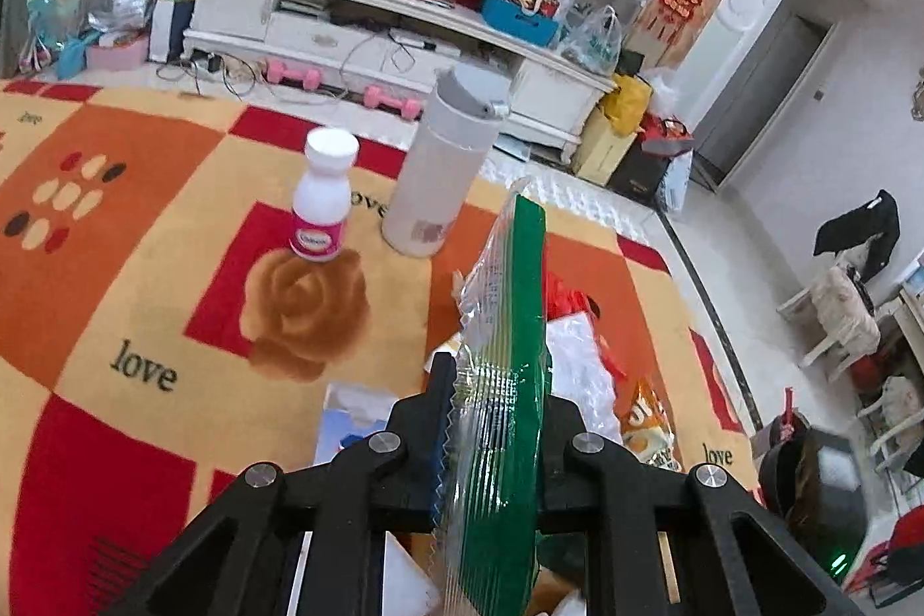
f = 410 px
The true width of the tall white flask at (x=464, y=113) is 59 mm.
The distance from the camera to the white pill bottle at (x=318, y=208) comes out to 297 mm.
